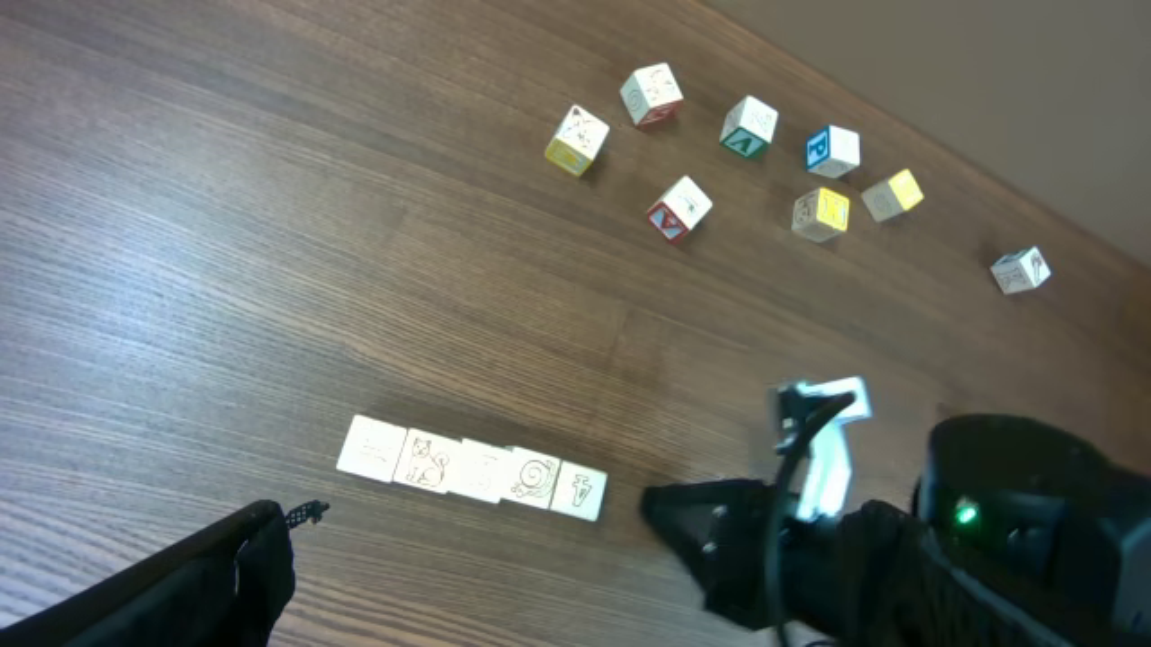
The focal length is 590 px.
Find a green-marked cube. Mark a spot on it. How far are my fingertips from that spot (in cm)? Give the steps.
Where the fingertips would meet: pixel (571, 531), depth ≈ 9.5 cm
Green-marked cube: pixel (749, 124), depth ≈ 44.4 cm
Ahead = object depth - fingertip depth = 44.4 - 9.5 = 34.9 cm
Right of the fingertips ≈ 13.1 cm
Down from the fingertips ≈ -18.6 cm
Total distance = √(ahead² + right² + down²) = √(34.9² + 13.1² + (-18.6)²) = 41.7 cm
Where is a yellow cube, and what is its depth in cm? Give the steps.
Position in the image: (820, 207)
Opposite edges: (795, 204), (846, 226)
Apparent size = √((846 - 795)² + (226 - 204)²) = 56 px
Real size ≈ 4.3 cm
Depth = focal length × real size / apparent size = 590 × 4.3 / 56 = 45.3 cm
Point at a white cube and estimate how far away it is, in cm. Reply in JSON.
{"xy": [1020, 270], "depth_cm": 52.7}
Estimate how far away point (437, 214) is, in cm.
37.8
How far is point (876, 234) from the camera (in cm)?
50.8
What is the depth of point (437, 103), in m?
0.393
